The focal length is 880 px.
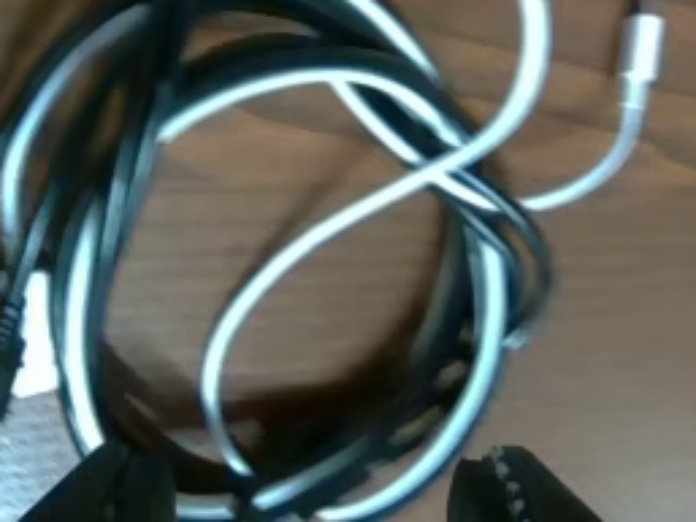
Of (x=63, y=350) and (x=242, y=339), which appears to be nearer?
(x=63, y=350)

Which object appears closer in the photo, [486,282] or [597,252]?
[486,282]

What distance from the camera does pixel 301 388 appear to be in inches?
8.67

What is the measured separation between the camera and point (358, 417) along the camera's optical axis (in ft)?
0.728

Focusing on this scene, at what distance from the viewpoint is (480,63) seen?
220 millimetres

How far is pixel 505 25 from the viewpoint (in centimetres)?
22.0

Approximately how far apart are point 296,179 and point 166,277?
0.037m

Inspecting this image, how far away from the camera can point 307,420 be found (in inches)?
8.81

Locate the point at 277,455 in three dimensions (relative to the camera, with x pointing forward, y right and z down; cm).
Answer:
(21.8, -1.7, 4.7)

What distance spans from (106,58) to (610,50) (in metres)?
0.138

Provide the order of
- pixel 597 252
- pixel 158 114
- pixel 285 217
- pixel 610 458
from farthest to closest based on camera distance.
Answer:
pixel 610 458
pixel 597 252
pixel 285 217
pixel 158 114

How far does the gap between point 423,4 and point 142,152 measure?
0.085 metres

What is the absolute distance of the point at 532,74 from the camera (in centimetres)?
21.8

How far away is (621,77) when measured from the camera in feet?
0.797

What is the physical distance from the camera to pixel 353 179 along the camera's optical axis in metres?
0.211

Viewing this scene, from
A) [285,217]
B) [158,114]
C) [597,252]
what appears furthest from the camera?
[597,252]

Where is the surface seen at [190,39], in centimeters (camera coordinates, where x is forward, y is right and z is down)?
(18.0, -3.3, -4.7)

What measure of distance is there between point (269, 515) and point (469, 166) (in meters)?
0.093

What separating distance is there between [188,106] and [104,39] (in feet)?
0.076

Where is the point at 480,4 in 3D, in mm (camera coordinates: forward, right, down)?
(215, 33, -64)

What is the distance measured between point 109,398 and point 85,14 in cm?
8.2

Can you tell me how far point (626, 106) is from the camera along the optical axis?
0.810 feet

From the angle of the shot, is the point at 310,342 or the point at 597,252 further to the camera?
the point at 597,252
